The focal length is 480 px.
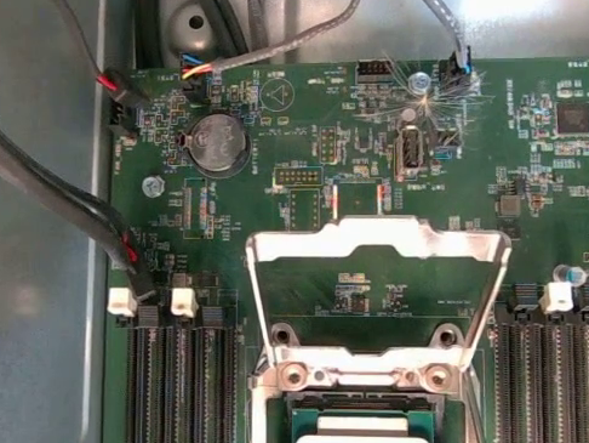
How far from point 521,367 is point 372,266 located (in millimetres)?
58

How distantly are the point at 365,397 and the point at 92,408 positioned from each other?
3.63 inches

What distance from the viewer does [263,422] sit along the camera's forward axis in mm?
159

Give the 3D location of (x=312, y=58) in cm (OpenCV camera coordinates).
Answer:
(0.7, -6.3, 19.0)

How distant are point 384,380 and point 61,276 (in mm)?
107

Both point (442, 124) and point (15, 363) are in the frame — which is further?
point (442, 124)

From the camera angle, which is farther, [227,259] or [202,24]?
[202,24]

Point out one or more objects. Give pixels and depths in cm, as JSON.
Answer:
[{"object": "cpu cover", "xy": [381, 234], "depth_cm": 10.8}]

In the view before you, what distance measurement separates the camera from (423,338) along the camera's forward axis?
15.9 cm

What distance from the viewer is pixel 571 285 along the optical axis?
146mm

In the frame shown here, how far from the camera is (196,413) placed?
16.0cm

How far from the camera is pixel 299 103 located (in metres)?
0.173

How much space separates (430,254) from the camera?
11.2 cm

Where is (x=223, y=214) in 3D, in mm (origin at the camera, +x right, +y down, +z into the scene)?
(-25, -2, 170)

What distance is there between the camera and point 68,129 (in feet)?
0.504

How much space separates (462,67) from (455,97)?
0.066 ft

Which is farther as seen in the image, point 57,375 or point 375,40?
point 375,40

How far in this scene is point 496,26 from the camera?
18.6 cm
